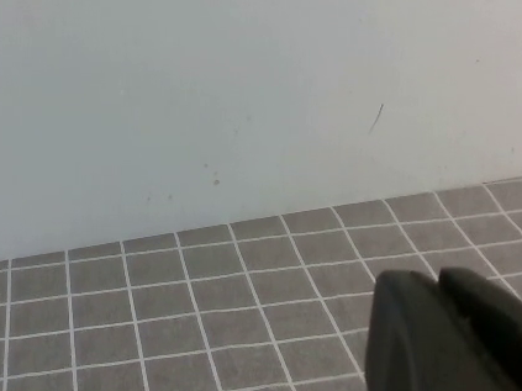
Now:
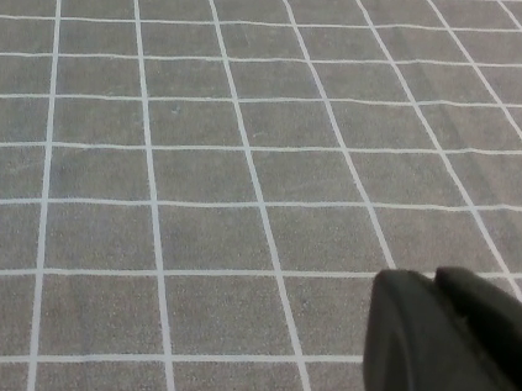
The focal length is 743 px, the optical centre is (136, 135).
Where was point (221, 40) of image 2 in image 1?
[214, 368]
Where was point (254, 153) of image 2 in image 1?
out of view
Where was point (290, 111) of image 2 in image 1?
out of view
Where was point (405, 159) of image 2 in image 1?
out of view
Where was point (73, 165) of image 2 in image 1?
out of view
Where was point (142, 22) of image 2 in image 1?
[146, 358]
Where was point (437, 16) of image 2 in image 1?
hidden
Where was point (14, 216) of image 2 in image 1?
out of view
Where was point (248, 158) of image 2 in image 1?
out of view
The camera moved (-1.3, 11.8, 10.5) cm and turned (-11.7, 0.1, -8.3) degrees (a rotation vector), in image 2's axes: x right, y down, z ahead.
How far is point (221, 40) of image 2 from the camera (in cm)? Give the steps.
In image 1: (214, 368)
Lens distortion: small
Without the rotation = (214, 368) rotated by (11.7, -0.1, 8.3) degrees = (187, 218)
Parallax in y = 218 − 40 = 178 px
Pixels from centre = 218 − 135 = 83 px
Depth = (focal length × move down − pixels from centre × move ahead) ÷ parallax = (743 × 11.8 − 83 × 10.5) ÷ 178 = (8767.4 − 871.5) ÷ 178 = 7895.9 ÷ 178 = 44.4 cm
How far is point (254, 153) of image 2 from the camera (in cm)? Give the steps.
In image 1: out of view, so can't triangulate
Estimated depth ≈ 37.5 cm
